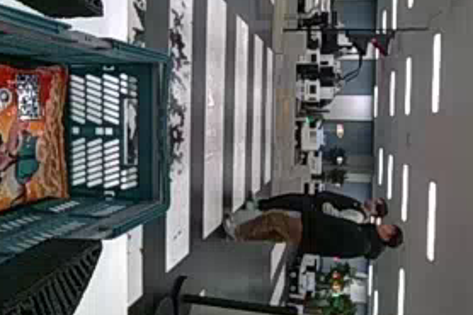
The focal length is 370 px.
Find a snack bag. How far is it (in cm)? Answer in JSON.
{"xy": [4, 104], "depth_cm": 37.0}
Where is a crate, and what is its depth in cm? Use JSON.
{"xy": [118, 91], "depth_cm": 48.7}
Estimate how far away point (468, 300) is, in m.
4.30
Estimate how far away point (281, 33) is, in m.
6.53
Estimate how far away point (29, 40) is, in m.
0.30
